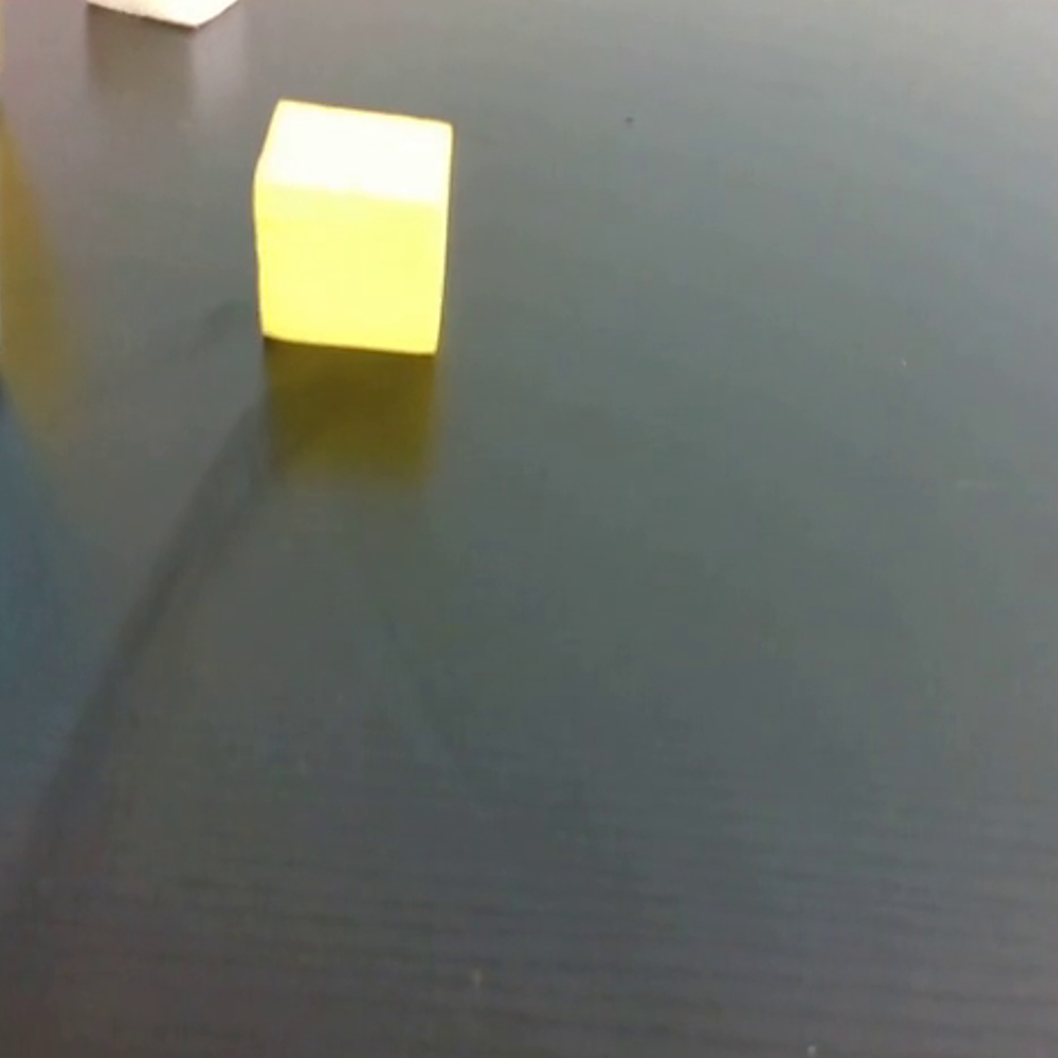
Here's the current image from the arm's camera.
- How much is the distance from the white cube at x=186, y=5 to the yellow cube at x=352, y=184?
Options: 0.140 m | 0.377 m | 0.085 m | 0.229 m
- 0.140 m
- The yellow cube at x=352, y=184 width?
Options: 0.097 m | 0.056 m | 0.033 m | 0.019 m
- 0.033 m
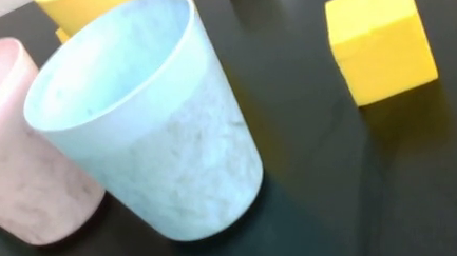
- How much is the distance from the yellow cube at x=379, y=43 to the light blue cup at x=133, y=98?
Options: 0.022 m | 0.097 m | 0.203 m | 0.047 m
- 0.097 m
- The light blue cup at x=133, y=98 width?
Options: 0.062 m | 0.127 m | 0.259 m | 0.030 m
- 0.062 m
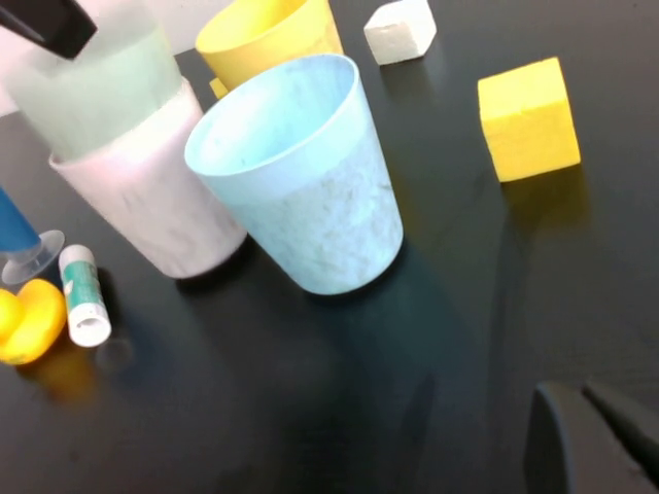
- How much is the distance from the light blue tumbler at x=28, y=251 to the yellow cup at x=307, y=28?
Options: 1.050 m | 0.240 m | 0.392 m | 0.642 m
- 0.240 m
